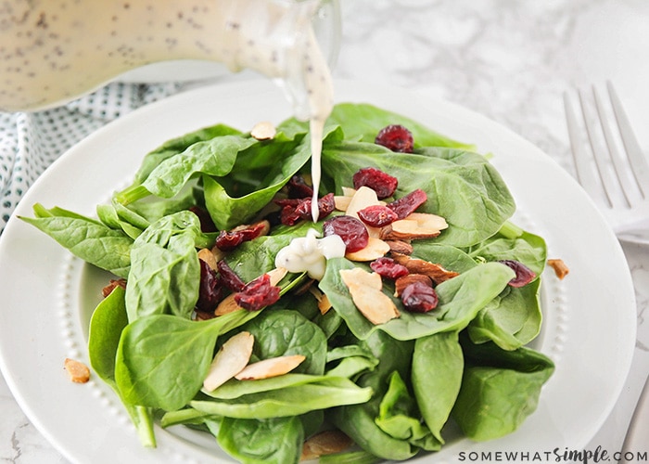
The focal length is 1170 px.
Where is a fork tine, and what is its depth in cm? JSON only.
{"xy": [613, 148], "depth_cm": 40.2}
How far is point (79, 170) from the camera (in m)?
0.370
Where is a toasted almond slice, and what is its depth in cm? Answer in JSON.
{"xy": [270, 367], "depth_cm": 29.6}
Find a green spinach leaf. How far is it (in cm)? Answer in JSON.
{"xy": [429, 323], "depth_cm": 29.9}
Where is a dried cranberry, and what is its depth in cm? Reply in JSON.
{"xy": [304, 209], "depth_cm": 33.5}
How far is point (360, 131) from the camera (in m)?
0.388
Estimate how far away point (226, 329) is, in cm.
30.7
